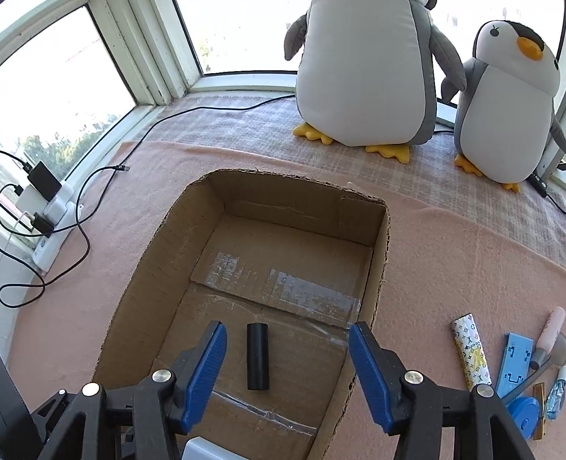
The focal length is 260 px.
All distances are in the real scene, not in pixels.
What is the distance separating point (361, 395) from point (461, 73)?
33.0 centimetres

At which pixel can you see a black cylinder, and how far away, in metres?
(258, 356), 0.175 metres

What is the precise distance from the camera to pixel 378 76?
0.220 meters

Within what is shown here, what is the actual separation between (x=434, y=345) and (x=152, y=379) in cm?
20.1

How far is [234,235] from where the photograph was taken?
24.8cm

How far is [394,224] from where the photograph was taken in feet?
0.772

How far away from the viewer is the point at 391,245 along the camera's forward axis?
0.223 m

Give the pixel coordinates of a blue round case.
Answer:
[525, 414]

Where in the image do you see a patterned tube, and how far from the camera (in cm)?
(471, 352), 14.9 cm

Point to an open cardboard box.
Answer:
[377,262]

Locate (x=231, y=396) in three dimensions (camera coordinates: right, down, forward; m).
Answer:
(-0.042, 0.128, 0.168)

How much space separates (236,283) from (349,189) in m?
0.123

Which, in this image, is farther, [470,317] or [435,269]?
[435,269]

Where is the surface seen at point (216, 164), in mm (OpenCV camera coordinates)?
(-86, -87, 323)

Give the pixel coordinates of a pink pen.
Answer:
[550, 331]

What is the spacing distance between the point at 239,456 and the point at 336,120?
343 mm

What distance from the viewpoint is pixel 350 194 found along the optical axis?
0.596 ft

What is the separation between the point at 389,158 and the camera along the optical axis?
11.32 inches

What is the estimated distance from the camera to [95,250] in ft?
0.944

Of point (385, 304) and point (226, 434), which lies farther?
point (385, 304)

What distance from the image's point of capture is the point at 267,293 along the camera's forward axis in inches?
8.27

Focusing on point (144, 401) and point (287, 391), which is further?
point (287, 391)
